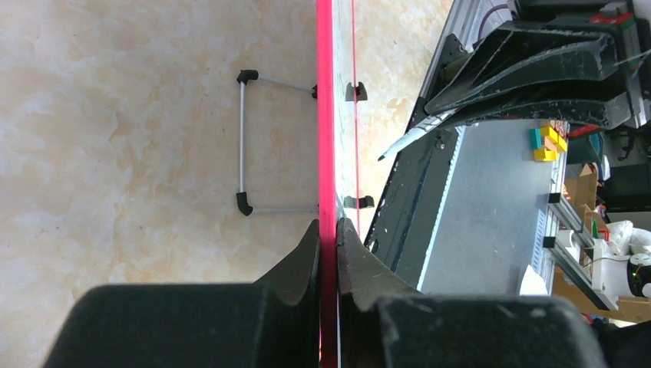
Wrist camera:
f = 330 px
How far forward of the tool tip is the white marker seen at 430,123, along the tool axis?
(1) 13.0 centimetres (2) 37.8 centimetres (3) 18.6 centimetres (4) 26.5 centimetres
1
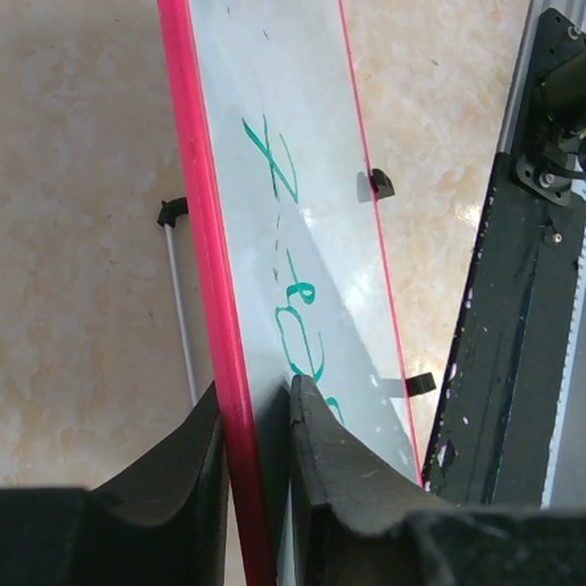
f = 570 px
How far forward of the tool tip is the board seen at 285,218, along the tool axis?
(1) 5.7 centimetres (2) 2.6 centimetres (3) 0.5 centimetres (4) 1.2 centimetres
1
